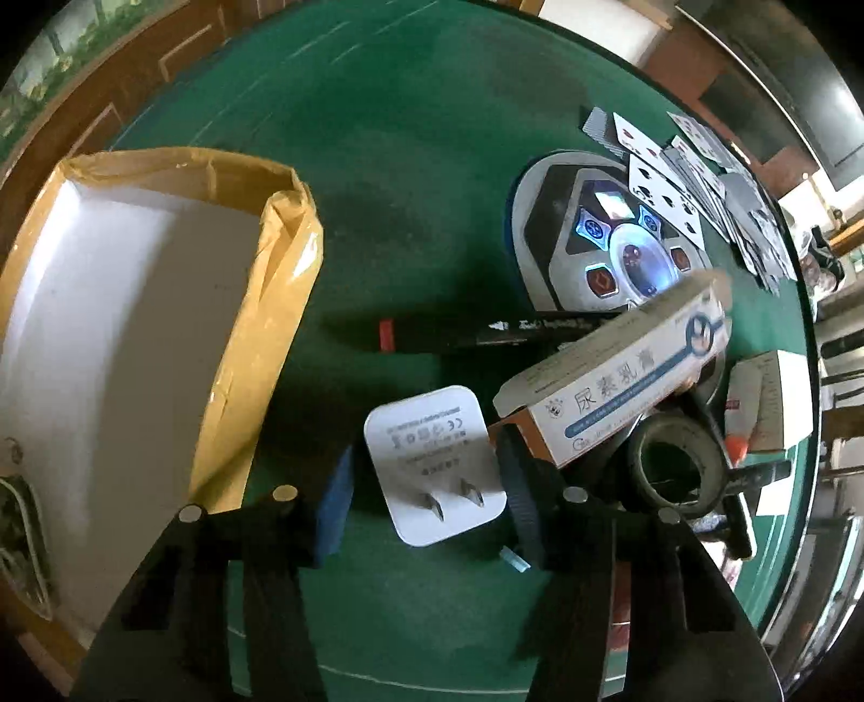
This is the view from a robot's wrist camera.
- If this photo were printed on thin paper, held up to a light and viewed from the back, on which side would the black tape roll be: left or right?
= left
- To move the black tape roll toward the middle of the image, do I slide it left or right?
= left
